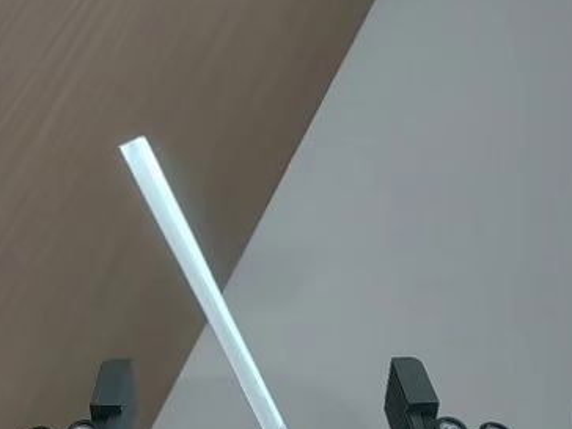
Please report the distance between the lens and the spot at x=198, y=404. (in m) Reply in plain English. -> The image puts the spot at x=198, y=404 at a depth of 0.731 m.
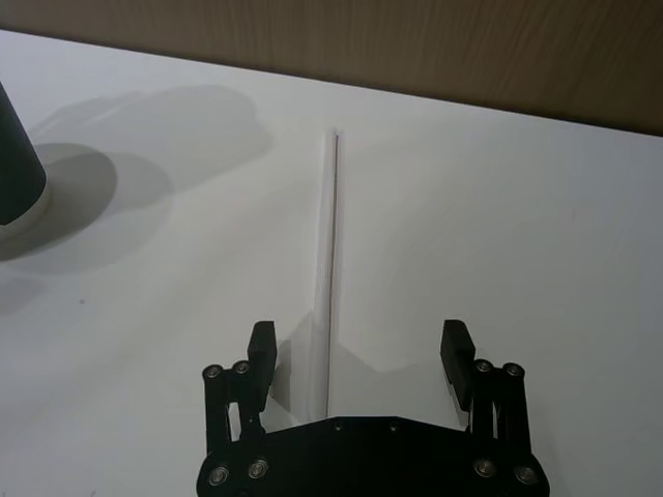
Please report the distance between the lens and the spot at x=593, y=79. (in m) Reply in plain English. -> The image puts the spot at x=593, y=79 at a depth of 0.281 m.
